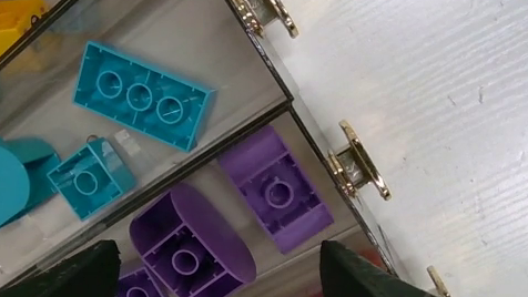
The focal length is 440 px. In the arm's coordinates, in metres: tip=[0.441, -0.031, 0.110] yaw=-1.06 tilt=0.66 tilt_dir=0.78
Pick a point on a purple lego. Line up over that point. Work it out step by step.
Purple lego: at (183, 239)
Where the gripper would land: (247, 201)
Gap right in the image ≈ -0.029 m
Gap up in the image ≈ -0.018 m
Image right, in the arm's axes = (cos(yaw), sin(yaw)) = (cos(-1.06), sin(-1.06)) = (0.489, -0.872)
Image up, in the arm's axes = (-sin(yaw), cos(yaw)) = (0.872, 0.489)
Move = gap right × image right + gap up × image up = -0.029 × (0.489, -0.872) + (-0.018) × (0.872, 0.489) = (-0.030, 0.016) m
Target = tip + move = (0.441, -0.031) + (-0.030, 0.016) = (0.411, -0.015) m
Length of the move = √((-0.030)² + 0.016²) = 0.034 m
Lined up before the move (within 0.02 m)? 0.034 ≥ 0.02, so no
